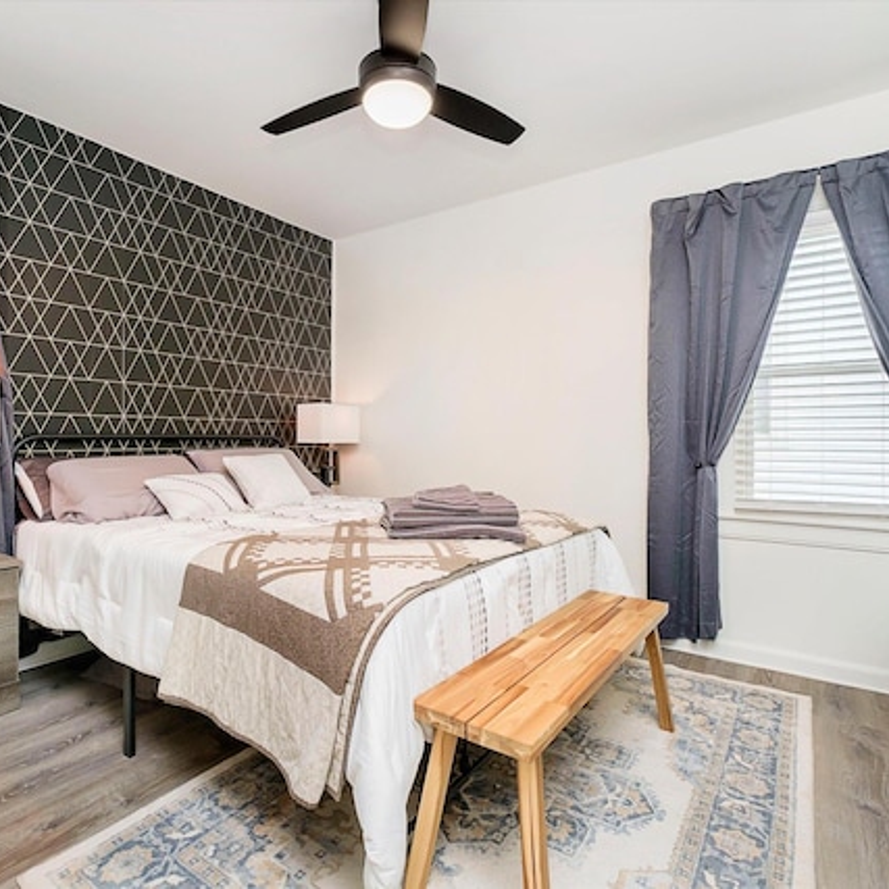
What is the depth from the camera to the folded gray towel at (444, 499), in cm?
234.3
